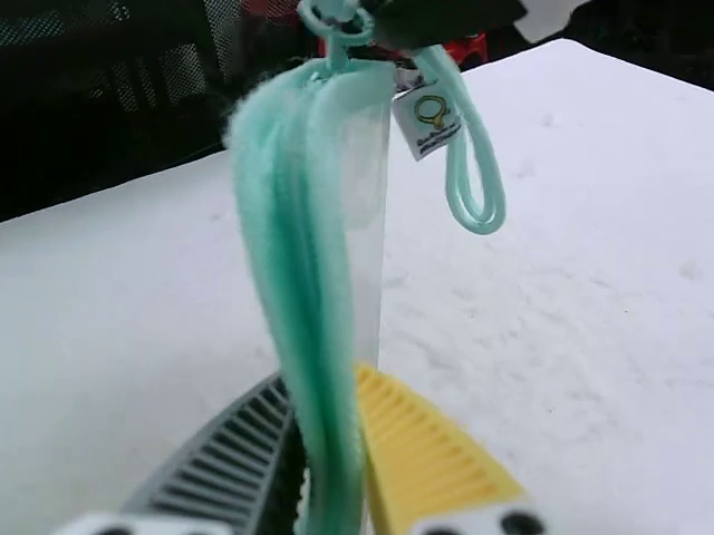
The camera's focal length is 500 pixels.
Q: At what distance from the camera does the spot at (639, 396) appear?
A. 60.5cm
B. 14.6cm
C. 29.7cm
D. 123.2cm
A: C
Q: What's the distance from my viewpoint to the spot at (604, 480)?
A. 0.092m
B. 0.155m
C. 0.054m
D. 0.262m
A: D
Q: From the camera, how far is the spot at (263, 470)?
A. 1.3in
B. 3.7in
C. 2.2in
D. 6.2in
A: B
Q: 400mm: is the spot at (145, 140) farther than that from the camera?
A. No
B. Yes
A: B
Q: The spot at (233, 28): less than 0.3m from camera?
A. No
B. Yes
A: A
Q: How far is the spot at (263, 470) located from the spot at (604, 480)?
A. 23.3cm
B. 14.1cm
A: A
